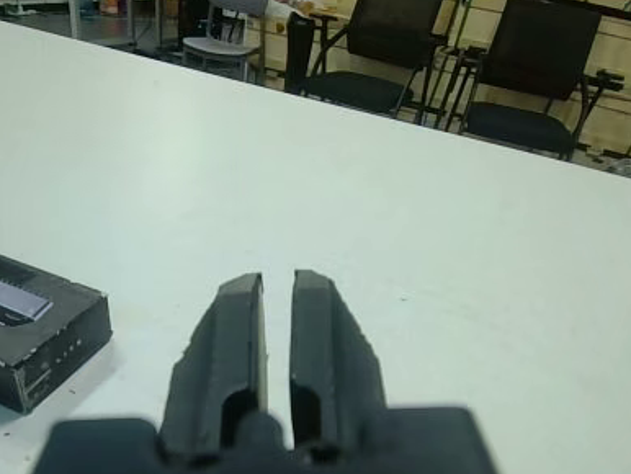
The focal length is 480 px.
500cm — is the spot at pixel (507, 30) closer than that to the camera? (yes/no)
yes

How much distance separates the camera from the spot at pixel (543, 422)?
22.3cm

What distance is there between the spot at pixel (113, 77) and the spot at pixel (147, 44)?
336.6cm

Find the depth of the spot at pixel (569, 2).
238.4cm

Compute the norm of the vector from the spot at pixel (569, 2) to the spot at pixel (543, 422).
262.9cm

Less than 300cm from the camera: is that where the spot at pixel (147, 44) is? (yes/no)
no

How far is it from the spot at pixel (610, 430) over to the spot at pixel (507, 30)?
233.0cm

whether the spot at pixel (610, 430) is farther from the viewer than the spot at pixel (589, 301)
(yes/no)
no

